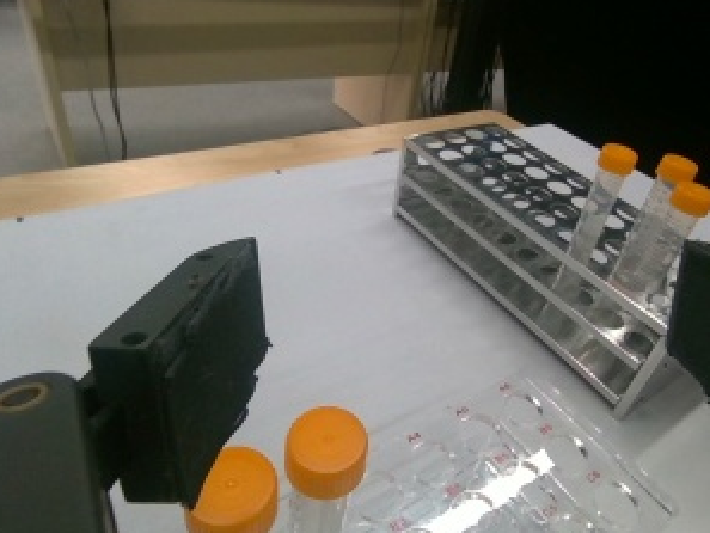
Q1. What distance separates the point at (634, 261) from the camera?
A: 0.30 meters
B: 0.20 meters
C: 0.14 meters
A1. A

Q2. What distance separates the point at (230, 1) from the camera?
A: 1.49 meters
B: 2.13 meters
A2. A

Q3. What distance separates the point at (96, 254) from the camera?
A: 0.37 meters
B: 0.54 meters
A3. A

